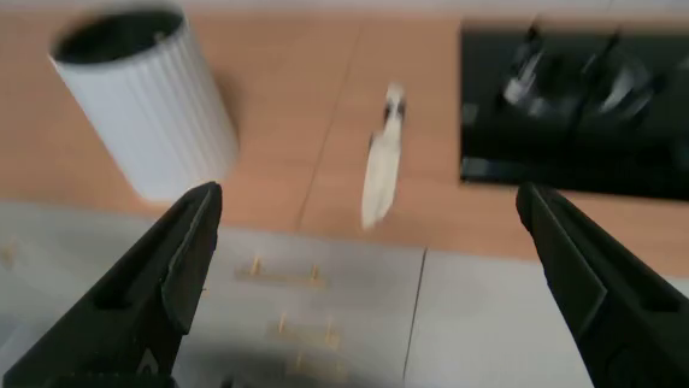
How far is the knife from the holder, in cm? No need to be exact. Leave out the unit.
28
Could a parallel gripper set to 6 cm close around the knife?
Yes.
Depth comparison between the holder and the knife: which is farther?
knife
